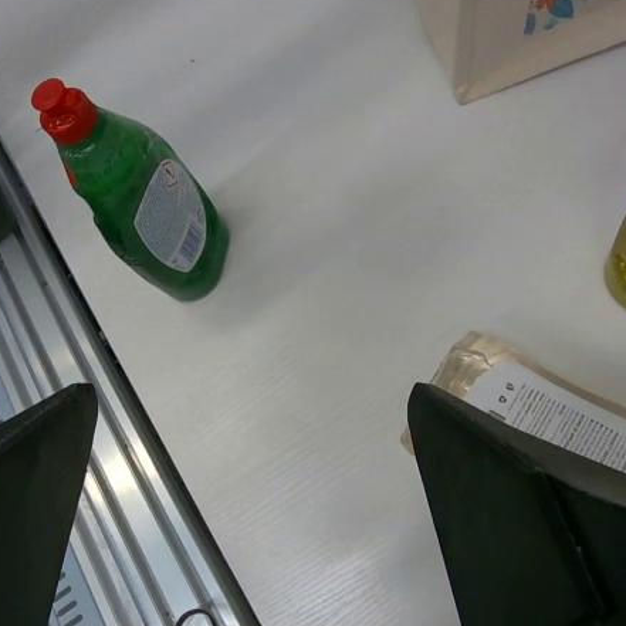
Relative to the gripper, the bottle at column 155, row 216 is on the left.
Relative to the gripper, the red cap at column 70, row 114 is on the left.
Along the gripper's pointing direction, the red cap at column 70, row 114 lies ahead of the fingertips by 19.8 cm.
